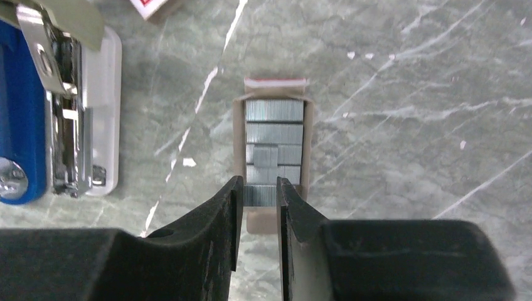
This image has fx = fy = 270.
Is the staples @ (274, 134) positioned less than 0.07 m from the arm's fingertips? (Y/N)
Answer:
Y
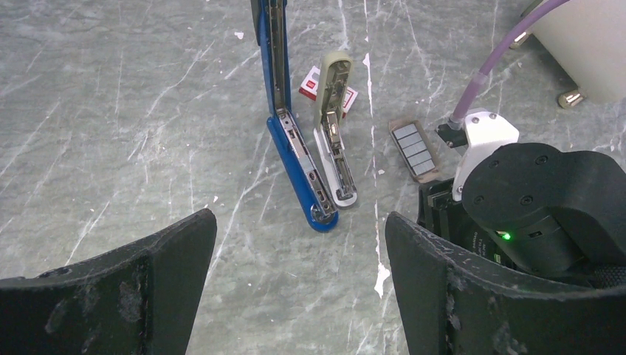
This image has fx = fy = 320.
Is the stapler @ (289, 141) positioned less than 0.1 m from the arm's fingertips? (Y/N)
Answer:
N
